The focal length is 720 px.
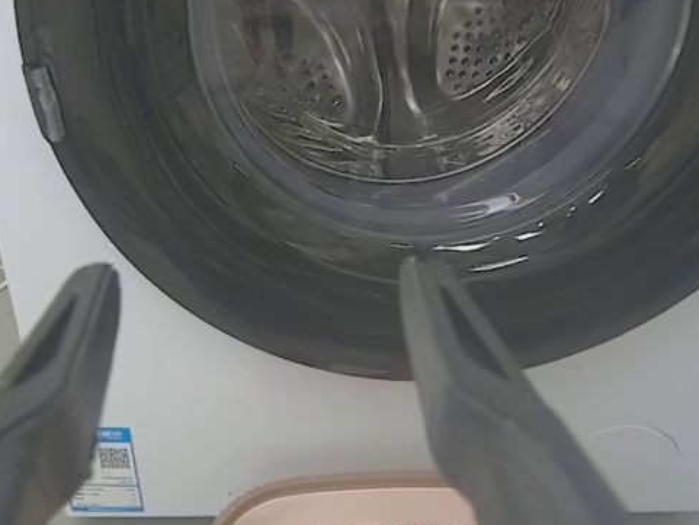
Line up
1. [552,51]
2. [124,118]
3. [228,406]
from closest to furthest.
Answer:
[124,118]
[552,51]
[228,406]

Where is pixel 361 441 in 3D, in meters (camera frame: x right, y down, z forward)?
(0.007, 0.154, 0.623)

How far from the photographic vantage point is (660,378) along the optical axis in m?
0.604

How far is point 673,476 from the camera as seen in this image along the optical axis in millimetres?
672

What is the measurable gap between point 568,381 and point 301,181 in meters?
0.275

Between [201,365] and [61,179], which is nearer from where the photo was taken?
[61,179]

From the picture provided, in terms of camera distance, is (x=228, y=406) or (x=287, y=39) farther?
(x=228, y=406)

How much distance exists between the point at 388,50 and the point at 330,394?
0.277 metres

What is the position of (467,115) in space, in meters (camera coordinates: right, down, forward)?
(0.083, -0.106, 0.521)

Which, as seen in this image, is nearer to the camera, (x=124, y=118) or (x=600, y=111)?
(x=124, y=118)

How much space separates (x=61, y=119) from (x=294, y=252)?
0.174 metres

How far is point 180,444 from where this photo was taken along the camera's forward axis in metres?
0.617

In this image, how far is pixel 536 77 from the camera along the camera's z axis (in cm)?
51.2

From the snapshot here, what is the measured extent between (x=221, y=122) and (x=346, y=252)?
12.4 cm

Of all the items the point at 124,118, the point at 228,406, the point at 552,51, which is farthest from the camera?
the point at 228,406

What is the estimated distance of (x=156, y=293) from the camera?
0.530 m

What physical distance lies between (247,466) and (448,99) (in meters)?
0.358

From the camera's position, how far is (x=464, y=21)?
19.13 inches

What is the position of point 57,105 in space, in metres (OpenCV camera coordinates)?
(-0.177, -0.094, 0.413)

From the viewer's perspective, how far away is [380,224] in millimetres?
528

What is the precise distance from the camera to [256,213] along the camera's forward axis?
48.4 cm

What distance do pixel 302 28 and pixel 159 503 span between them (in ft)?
1.466

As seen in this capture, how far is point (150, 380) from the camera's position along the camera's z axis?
0.574 meters
